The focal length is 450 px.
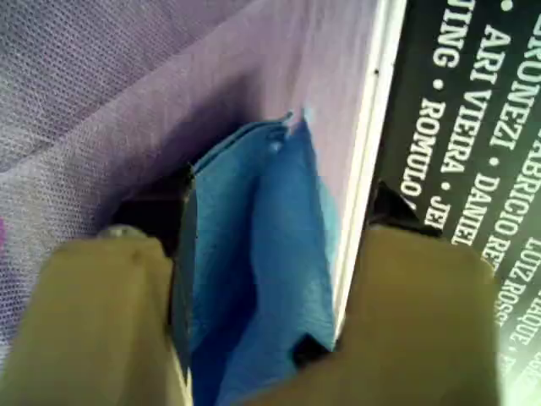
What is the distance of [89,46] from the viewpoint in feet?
0.39

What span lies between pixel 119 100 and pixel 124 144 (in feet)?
0.05

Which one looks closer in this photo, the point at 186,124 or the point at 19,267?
the point at 19,267

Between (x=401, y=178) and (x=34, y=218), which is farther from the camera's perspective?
(x=401, y=178)

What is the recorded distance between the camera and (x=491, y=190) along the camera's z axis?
56.7 cm

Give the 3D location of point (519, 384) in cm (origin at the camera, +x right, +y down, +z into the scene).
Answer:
(45.8, 30.3, 76.3)

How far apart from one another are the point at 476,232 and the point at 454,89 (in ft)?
0.71

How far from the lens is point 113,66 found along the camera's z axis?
5.09 inches

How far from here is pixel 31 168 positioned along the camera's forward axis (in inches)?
4.49

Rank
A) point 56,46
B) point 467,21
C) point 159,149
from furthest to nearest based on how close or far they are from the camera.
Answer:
point 467,21 > point 159,149 > point 56,46

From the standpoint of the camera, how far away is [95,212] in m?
0.14

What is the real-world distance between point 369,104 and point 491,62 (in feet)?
0.44

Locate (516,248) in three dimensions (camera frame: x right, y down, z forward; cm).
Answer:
(35.6, 5.2, 60.1)

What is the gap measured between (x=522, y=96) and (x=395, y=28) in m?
0.16

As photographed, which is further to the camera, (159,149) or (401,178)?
(401,178)

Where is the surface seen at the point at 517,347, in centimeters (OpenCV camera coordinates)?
(42.4, 22.2, 71.1)

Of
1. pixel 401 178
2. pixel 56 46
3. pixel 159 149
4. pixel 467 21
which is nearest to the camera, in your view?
pixel 56 46

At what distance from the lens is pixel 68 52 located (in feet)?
0.37

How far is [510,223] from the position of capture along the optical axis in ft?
1.91

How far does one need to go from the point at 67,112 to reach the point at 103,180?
1.10 inches

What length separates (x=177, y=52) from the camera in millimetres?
156

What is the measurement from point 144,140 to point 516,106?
478 millimetres

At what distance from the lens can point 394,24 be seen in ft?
1.50
